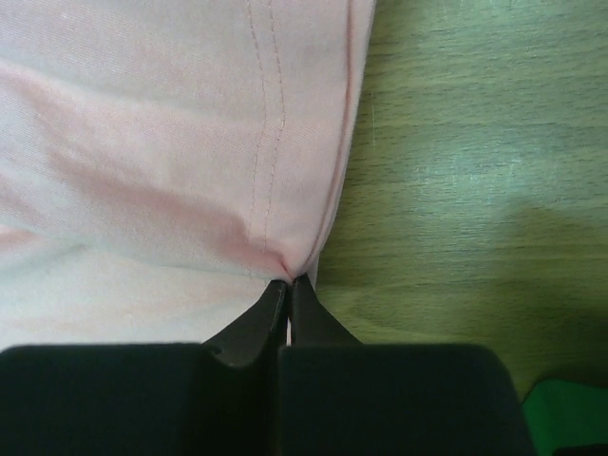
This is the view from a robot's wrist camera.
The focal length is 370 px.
Q1. What's the distance from my viewpoint to point (494, 135)?
Options: 0.06 m | 0.12 m | 0.03 m
A1. 0.12 m

Q2. Find the depth of point (477, 46).
Options: 0.04 m | 0.11 m | 0.06 m
A2. 0.11 m

Q3. What's the z-distance of point (47, 178) from the camera?
Options: 0.01 m | 0.03 m | 0.07 m | 0.15 m
A3. 0.15 m

Q4. how far away is point (477, 46) from point (98, 180)
Options: 0.08 m | 0.14 m | 0.05 m
A4. 0.14 m

Q5. From where this photo was taken, how far away is point (168, 106)?
Options: 0.24 m | 0.13 m
A5. 0.13 m

